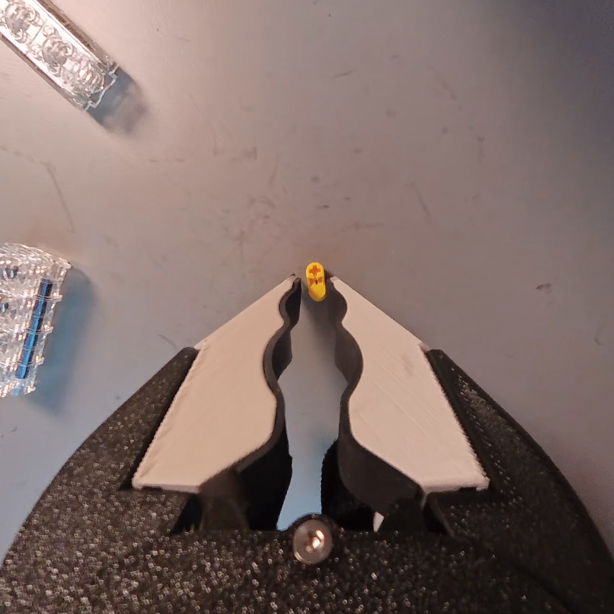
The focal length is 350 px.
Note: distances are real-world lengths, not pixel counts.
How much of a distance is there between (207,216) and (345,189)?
61 millimetres

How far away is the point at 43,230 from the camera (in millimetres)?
164

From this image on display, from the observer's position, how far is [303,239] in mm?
156

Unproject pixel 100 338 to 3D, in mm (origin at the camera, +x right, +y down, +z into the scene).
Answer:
(-97, 15, 170)

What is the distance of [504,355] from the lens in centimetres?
15.7

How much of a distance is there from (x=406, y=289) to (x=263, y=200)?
0.074 m

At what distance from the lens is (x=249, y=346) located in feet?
0.320

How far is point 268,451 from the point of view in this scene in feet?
0.225

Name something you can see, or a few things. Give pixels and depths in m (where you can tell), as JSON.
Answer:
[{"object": "long clear brick", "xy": [14, 14]}, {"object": "grey table", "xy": [399, 127], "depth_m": 0.146}, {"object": "small yellow connector", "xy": [315, 283], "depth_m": 0.151}, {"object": "shorter clear brick", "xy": [16, 322]}]

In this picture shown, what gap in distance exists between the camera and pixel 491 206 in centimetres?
14.8

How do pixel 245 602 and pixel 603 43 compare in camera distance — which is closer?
pixel 245 602

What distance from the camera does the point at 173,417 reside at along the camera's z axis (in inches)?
3.00

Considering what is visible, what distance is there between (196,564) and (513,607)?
1.69 inches

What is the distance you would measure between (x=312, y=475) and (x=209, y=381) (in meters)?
0.112

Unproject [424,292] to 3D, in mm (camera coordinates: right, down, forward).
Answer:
(53, -6, 156)

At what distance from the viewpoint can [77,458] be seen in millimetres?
68
